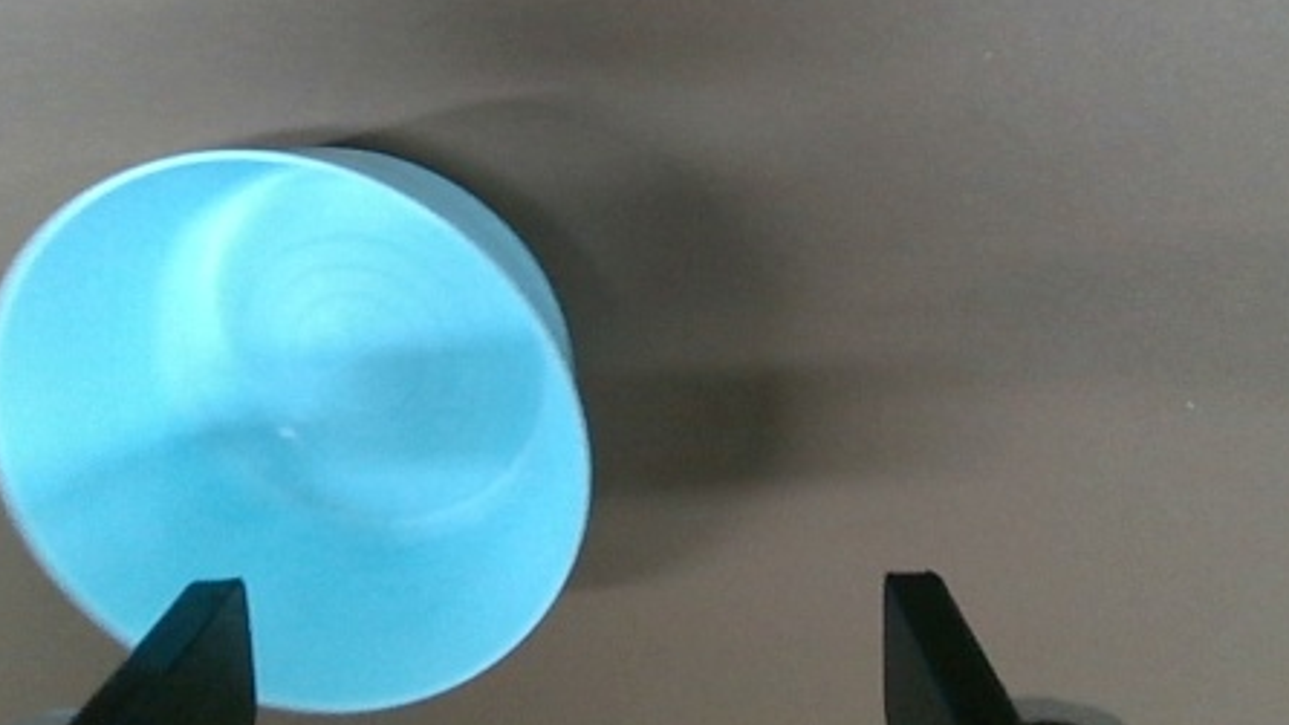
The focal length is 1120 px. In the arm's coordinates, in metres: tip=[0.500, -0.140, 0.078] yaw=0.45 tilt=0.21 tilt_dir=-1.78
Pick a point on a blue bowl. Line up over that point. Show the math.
Blue bowl: at (284, 423)
Spot straight below the gripper: (647, 341)
Offset right in the image ≈ -0.086 m
Offset up in the image ≈ -0.021 m
Image right, in the arm's axes = (cos(yaw), sin(yaw)) = (cos(0.45), sin(0.45)) = (0.900, 0.435)
Image up, in the arm's axes = (-sin(yaw), cos(yaw)) = (-0.435, 0.900)
Move = offset right · image right + offset up · image up = -0.086 · (0.900, 0.435) + (-0.021) · (-0.435, 0.900) = (-0.068, -0.056) m
Goal = tip + move = (0.500, -0.140) + (-0.068, -0.056) = (0.432, -0.196) m
Distance to move = √((-0.068)² + (-0.056)²) = 0.088 m
Lined up already (within 0.02 m)? 0.088 ≥ 0.02, so no
